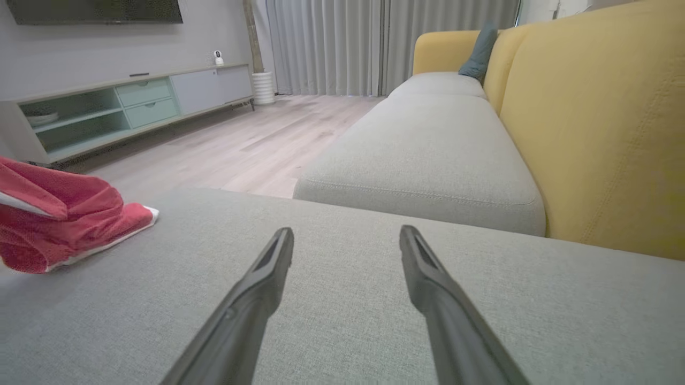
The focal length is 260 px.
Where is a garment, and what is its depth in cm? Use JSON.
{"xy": [63, 214], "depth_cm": 31.5}
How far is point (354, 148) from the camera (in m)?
0.714
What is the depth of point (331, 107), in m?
3.032
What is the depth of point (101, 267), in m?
0.343
